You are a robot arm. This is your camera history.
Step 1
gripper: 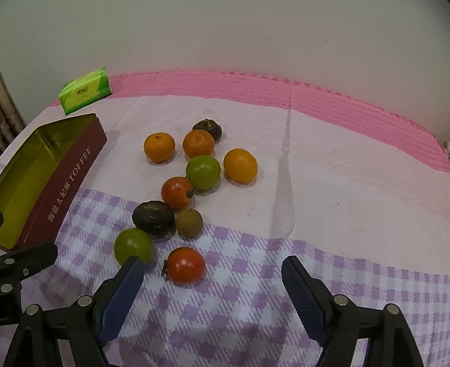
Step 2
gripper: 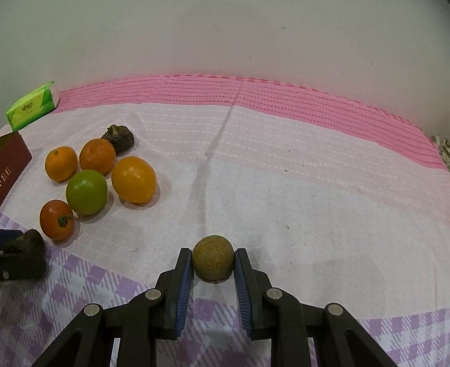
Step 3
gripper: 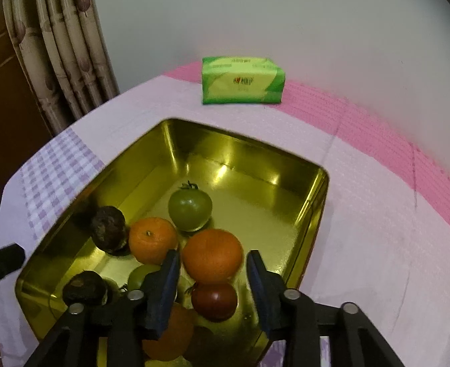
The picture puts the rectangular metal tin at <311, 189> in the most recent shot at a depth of 17.7cm.
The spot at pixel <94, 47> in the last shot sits 68.9cm from the camera.
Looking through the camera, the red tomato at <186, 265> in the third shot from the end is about 14.5cm away.
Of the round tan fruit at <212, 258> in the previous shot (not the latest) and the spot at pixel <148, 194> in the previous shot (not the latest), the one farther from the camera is the spot at pixel <148, 194> in the previous shot (not the latest).
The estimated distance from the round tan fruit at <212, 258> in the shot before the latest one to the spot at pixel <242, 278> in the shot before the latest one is 2.1cm.
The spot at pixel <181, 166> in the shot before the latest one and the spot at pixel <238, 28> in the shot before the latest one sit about 32.0cm from each other.
